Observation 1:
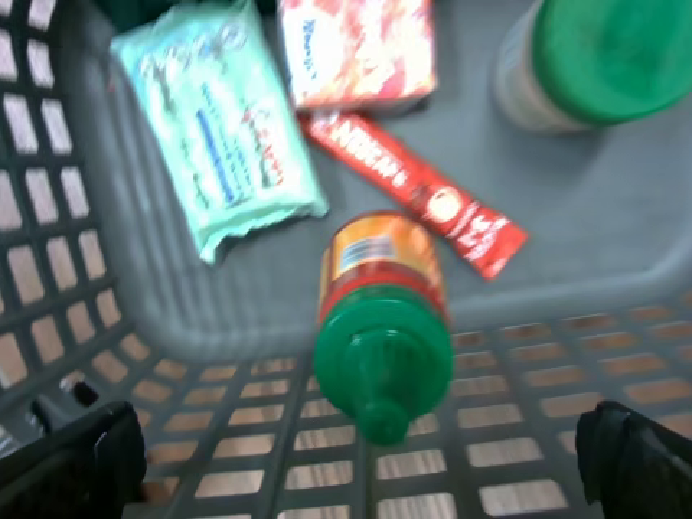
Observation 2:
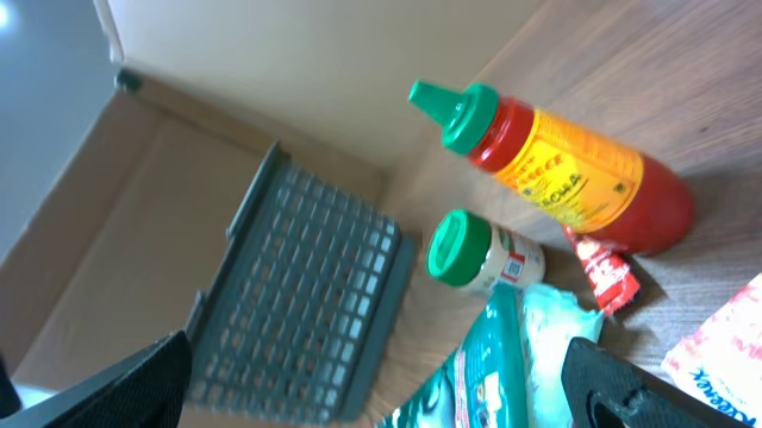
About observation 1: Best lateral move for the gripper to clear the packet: right.
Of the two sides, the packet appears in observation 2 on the right.
